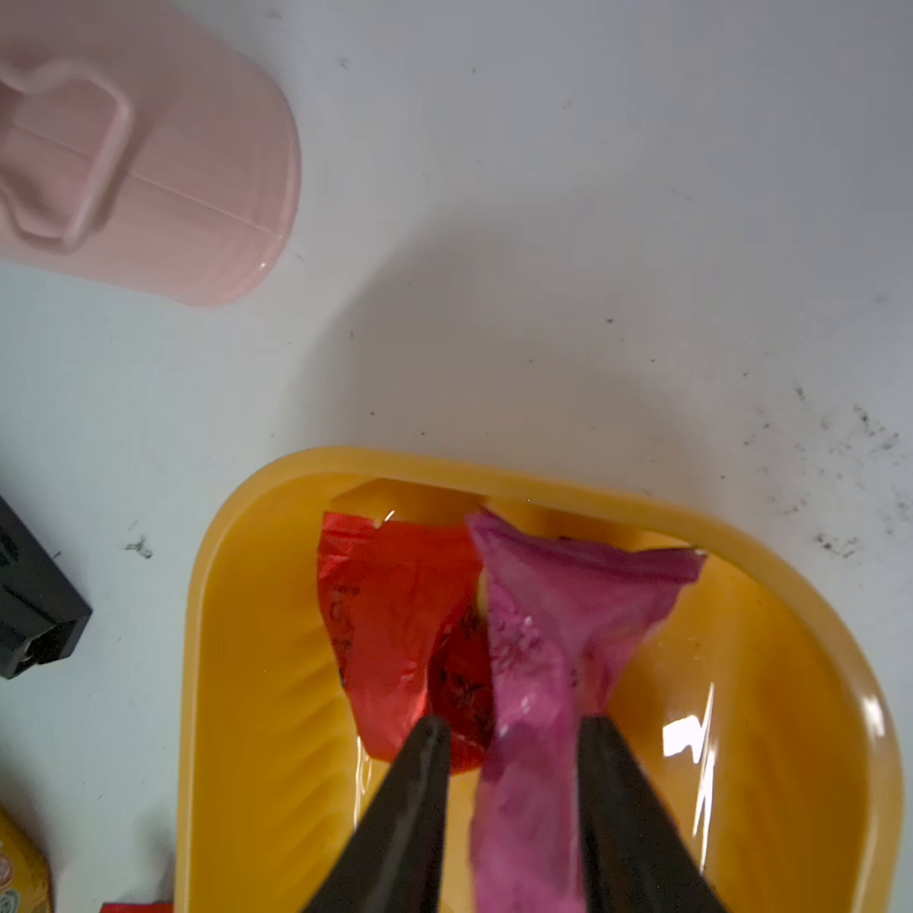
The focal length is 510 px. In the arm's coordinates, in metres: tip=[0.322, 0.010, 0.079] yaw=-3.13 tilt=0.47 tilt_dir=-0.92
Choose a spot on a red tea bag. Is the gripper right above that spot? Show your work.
Red tea bag: pixel (395, 572)
Going straight down, the gripper lands at: (519, 712)
Error right in the picture: about -0.039 m
Error up in the picture: about 0.018 m
Picture right, in the arm's axes = (cos(yaw), sin(yaw)) = (cos(-3.13), sin(-3.13)) = (-1.000, -0.012)
Picture up, in the arm's axes = (-sin(yaw), cos(yaw)) = (0.012, -1.000)
Move = error right * picture right + error up * picture up = -0.039 * (-1.000, -0.012) + 0.018 * (0.012, -1.000) = (0.039, -0.018) m
Goal = tip + move = (0.322, 0.010) + (0.039, -0.018) = (0.361, -0.008) m
Length of the move = sqrt(0.039^2 + (-0.018)^2) = 0.043 m
Lined up (within 0.02 m)? 0.043 >= 0.02, so no
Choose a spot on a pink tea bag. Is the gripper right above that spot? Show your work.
Pink tea bag: pixel (577, 597)
Going straight down, the gripper lands at: (519, 712)
Error right in the picture: about 0.010 m
Error up in the picture: about 0.021 m
Picture right, in the arm's axes = (cos(yaw), sin(yaw)) = (cos(-3.13), sin(-3.13)) = (-1.000, -0.012)
Picture up, in the arm's axes = (-sin(yaw), cos(yaw)) = (0.012, -1.000)
Move = error right * picture right + error up * picture up = 0.010 * (-1.000, -0.012) + 0.021 * (0.012, -1.000) = (-0.010, -0.021) m
Goal = tip + move = (0.322, 0.010) + (-0.010, -0.021) = (0.312, -0.011) m
Length of the move = sqrt((-0.010)^2 + (-0.021)^2) = 0.023 m
Lined up (within 0.02 m)? 0.023 >= 0.02, so no
